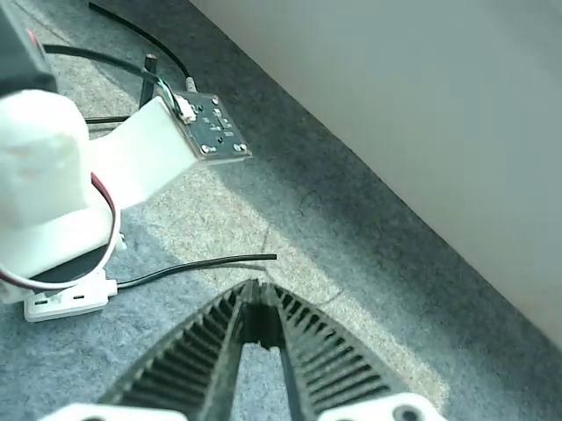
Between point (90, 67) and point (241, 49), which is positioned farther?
point (241, 49)

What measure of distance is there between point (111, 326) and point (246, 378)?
107 millimetres

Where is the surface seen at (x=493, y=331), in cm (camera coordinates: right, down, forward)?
(22.2, 13.3, 43.5)

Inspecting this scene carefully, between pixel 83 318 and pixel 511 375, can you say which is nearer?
pixel 83 318

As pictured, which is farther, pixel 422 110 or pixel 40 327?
pixel 422 110

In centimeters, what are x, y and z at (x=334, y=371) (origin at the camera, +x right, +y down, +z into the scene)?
(1.0, 3.6, 8.8)

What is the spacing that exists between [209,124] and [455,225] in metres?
0.340

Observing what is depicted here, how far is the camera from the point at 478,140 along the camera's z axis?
0.362 m

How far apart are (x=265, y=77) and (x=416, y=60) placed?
0.165 m

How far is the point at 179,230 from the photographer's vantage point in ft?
1.083

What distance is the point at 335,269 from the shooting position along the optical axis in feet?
1.243

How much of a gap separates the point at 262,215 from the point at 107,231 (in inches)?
8.31

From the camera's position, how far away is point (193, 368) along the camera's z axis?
0.089 meters

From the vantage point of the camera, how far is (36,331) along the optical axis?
26.4cm

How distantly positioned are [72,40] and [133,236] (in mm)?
192

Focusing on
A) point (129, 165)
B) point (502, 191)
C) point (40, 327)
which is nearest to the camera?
point (129, 165)

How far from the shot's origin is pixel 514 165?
35.9 cm

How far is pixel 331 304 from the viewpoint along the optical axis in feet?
1.190

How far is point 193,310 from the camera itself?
310mm

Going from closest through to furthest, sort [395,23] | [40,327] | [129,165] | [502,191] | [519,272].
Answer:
1. [129,165]
2. [40,327]
3. [395,23]
4. [502,191]
5. [519,272]

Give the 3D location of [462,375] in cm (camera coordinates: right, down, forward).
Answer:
(17.1, 16.4, 39.5)

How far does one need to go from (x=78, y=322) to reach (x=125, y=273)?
0.045 meters

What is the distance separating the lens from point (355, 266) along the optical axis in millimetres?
390
